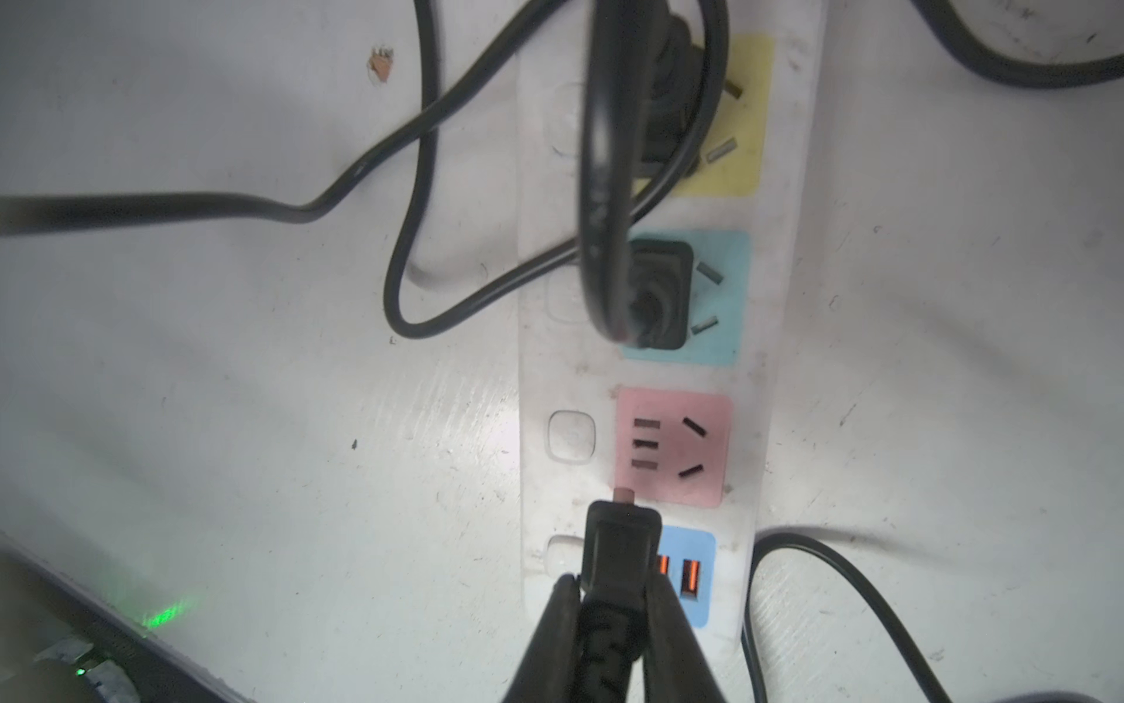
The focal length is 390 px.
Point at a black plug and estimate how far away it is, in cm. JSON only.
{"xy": [620, 541], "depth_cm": 9.4}
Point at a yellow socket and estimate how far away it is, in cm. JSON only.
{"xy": [747, 129], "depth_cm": 10.1}
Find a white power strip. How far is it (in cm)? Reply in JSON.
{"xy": [785, 255], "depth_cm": 10.6}
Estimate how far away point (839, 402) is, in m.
0.138
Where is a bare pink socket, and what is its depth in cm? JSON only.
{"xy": [672, 447], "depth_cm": 12.3}
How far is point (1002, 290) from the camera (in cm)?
12.1
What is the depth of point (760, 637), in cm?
16.3
